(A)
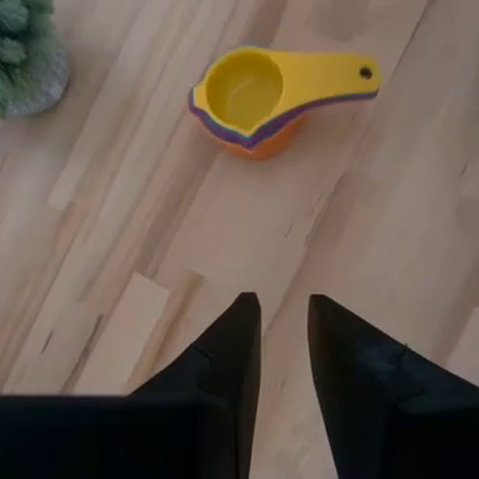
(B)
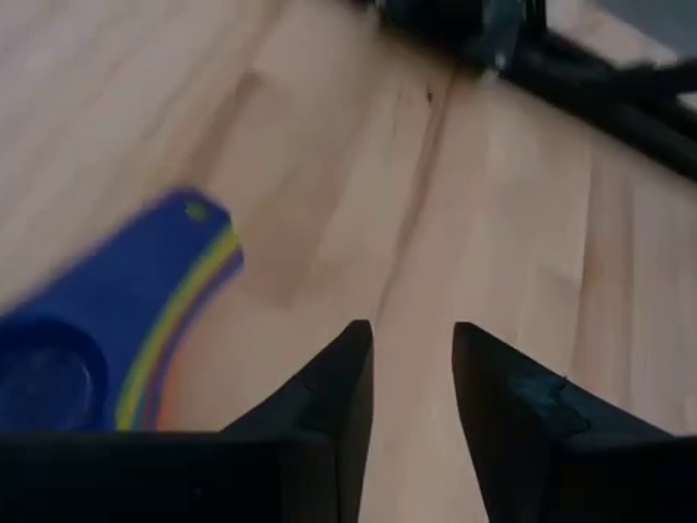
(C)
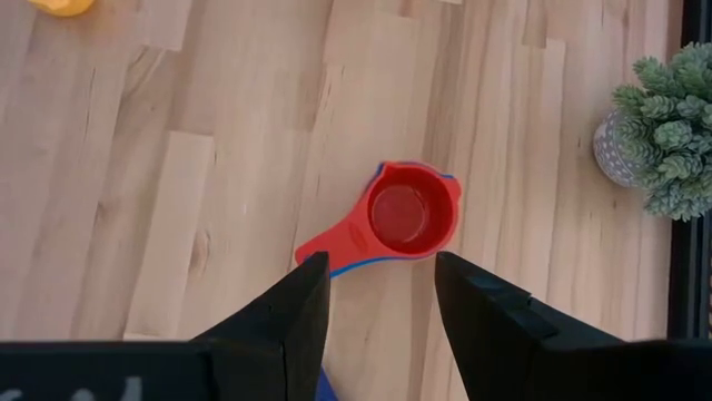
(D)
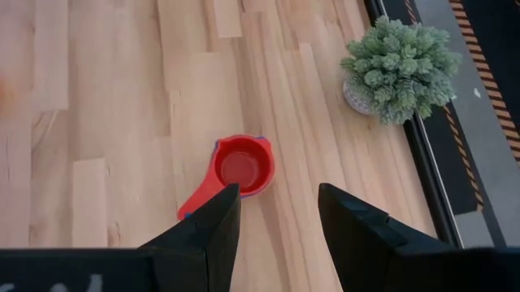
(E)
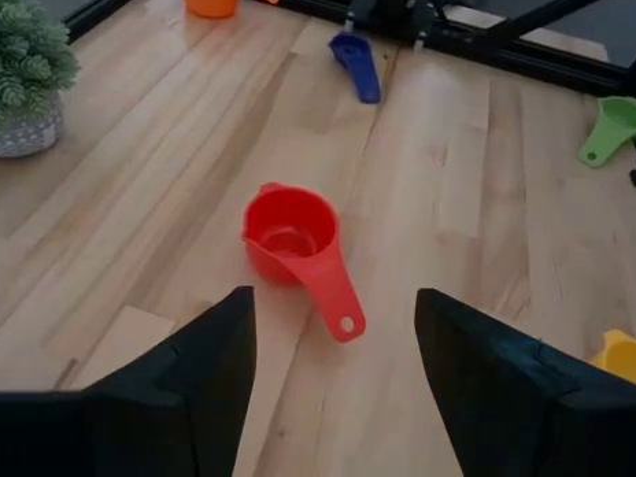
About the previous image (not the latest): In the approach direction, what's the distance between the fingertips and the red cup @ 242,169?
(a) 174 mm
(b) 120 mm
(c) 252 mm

(c) 252 mm

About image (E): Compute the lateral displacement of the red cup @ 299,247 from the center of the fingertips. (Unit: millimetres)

15 mm left.

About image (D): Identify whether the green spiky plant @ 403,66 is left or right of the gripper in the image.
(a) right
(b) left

(a) right

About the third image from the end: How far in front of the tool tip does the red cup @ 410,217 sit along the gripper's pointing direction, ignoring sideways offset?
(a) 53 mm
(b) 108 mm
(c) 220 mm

(c) 220 mm

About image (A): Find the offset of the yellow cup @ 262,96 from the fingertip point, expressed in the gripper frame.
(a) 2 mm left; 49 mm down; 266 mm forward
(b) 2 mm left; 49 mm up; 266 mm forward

(b) 2 mm left; 49 mm up; 266 mm forward

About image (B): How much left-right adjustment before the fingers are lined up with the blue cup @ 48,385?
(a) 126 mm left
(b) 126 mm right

(a) 126 mm left

